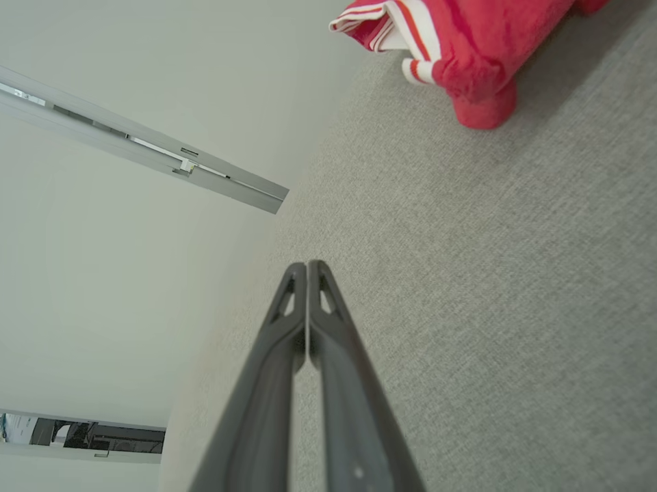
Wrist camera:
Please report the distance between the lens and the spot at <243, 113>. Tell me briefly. Roughly 26.3 inches.
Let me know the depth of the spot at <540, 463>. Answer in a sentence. Its depth is about 5.2 inches.
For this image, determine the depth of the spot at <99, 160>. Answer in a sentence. I'd say 24.9 inches.
